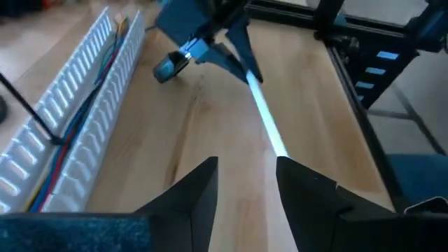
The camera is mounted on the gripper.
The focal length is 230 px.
Question: In gripper coordinates, how is the white strip located at x=254, y=82 offset from the fingertips?
A. right by 2.3 cm, up by 1.4 cm and forward by 17.3 cm
B. left by 2.3 cm, up by 1.4 cm and forward by 17.3 cm
Answer: A

